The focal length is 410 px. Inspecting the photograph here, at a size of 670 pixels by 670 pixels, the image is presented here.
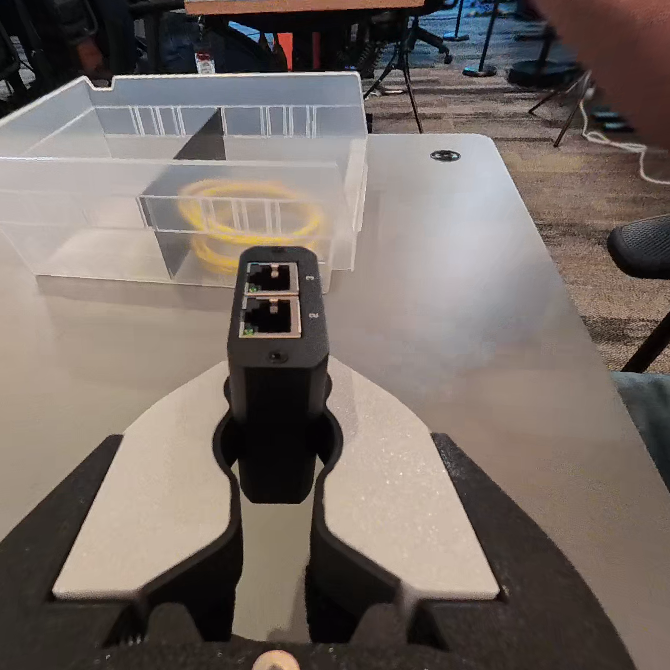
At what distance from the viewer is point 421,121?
9.376ft

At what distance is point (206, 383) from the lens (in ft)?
0.350

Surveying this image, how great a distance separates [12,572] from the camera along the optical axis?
5.3cm

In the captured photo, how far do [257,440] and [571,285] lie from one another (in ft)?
5.573

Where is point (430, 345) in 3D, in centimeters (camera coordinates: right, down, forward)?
(6.4, 1.1, 29.6)

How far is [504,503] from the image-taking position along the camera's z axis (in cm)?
7.7

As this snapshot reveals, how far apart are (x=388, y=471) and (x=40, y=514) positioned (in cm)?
6.7

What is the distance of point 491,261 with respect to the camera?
377 millimetres

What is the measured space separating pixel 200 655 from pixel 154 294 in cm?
32.4

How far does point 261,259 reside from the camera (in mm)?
110

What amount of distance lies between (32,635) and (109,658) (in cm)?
1.5

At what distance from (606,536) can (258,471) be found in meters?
0.188

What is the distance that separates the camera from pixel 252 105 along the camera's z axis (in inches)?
17.36

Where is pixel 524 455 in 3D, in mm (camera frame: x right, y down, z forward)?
(101, 68, 231)

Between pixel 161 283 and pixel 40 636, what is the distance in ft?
1.070

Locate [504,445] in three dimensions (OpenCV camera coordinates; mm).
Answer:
(92, 64, 235)

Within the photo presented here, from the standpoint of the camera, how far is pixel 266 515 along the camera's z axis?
19.3 cm

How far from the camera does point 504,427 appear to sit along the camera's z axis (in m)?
0.244
